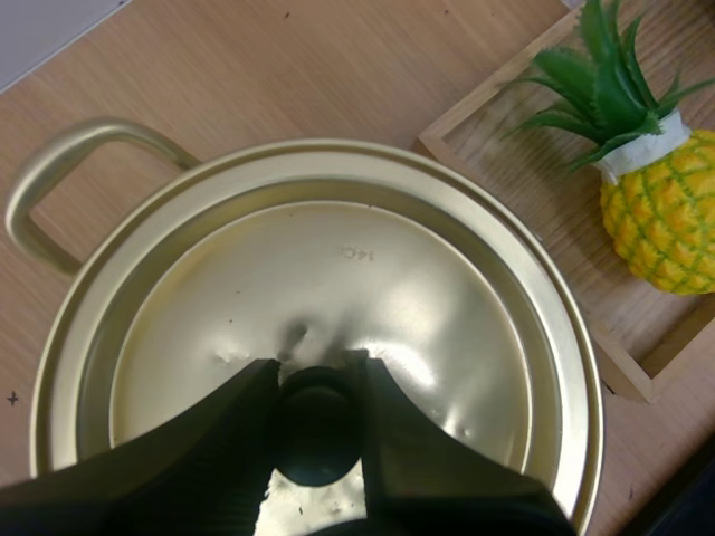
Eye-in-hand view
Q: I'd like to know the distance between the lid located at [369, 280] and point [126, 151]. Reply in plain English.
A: Roughly 5.8 in in a straight line.
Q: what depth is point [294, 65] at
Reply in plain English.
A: Roughly 8.7 in from the viewpoint.
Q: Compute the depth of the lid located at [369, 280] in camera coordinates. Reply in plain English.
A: Approximately 5.6 in.
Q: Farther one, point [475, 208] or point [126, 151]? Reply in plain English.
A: Point [126, 151].
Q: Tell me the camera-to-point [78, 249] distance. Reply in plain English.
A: I'd estimate 8.0 in.
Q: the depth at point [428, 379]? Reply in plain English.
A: Roughly 5.5 in.
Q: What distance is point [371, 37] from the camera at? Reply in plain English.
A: About 8.8 in from the camera.
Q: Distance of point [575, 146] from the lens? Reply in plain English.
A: Roughly 8.7 in from the viewpoint.
